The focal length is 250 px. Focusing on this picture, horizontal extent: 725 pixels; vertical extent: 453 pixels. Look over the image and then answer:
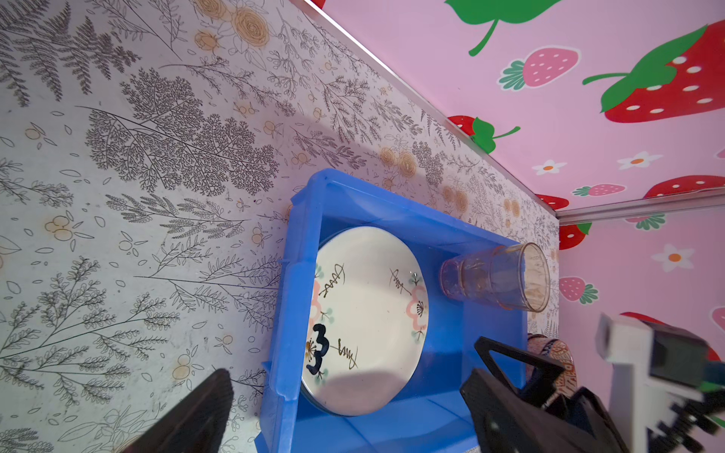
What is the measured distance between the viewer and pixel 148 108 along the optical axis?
230 millimetres

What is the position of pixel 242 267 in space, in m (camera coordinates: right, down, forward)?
(-0.114, 0.028, 0.263)

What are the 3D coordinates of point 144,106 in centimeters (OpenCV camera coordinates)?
(-18.7, -11.1, 22.8)

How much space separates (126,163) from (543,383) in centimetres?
44.1

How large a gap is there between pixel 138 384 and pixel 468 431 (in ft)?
1.14

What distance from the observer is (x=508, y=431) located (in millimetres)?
79

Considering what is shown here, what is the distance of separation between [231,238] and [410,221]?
0.20 metres

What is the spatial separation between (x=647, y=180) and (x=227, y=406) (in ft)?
2.89

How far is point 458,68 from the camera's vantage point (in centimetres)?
41.0

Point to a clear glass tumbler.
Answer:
[495,276]

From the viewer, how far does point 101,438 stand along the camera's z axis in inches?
7.75

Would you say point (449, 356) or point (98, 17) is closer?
point (98, 17)

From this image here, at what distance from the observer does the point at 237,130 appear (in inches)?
10.64

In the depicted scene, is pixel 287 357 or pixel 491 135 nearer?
pixel 287 357

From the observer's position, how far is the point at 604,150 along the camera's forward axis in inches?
20.21

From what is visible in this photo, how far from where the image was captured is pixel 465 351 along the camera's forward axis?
0.44 m

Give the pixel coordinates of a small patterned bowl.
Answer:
(553,355)

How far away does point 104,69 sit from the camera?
21.5cm

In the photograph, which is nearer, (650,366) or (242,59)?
(650,366)
